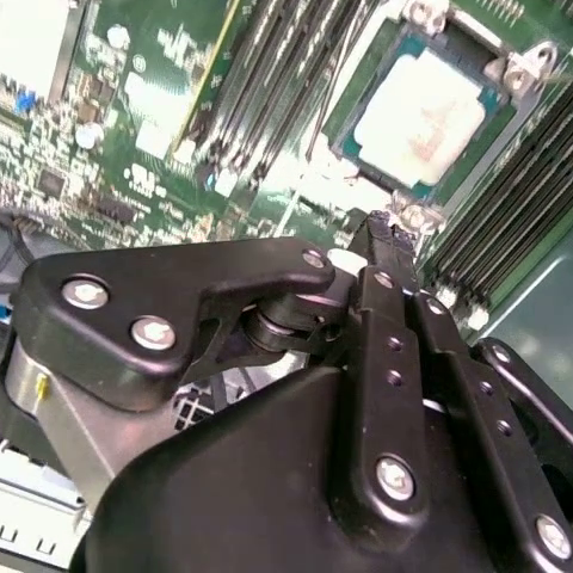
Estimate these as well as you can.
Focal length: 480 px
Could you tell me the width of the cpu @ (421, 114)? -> 4.3cm
